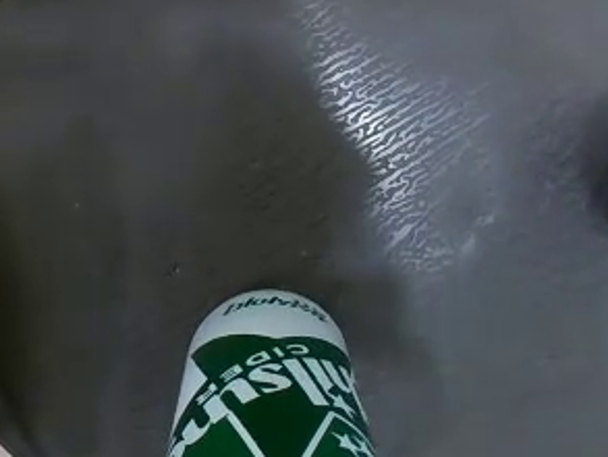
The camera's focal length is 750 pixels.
(1) How much distance separates the camera from the spot at (156, 252)?
Solution: Roughly 236 mm from the viewpoint.
(2) depth from camera for the spot at (326, 214)
Solution: It's roughly 237 mm from the lens.
(3) the spot at (169, 102) vs the spot at (561, 408), which is further away
Solution: The farther one is the spot at (561, 408).
(4) Need depth of the spot at (96, 443) from the camera.
Solution: It's about 251 mm away.
(5) Estimate the distance from the camera to the spot at (528, 15).
Solution: Estimated at 228 mm.
(6) depth of the spot at (461, 219)
Solution: 242 mm, roughly.
(7) I'd like to know the distance between the spot at (156, 252) and the spot at (528, 15).
Solution: About 141 mm.
(8) If you measured straight from the spot at (561, 408) to the spot at (326, 214) with a ruler, what would you get?
Solution: Somewhere around 114 mm.
